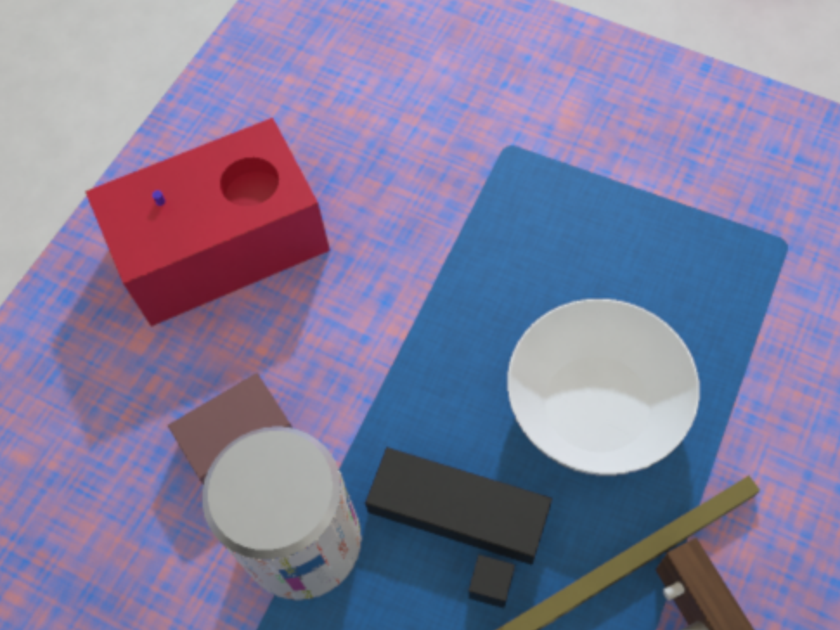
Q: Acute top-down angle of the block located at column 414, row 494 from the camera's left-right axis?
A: 19°
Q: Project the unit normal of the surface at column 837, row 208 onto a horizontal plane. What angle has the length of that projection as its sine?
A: 0°
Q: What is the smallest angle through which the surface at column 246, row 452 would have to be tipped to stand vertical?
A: 90°
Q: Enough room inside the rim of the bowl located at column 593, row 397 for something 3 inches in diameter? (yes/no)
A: yes
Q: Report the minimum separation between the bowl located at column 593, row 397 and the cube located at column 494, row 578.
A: 3 inches
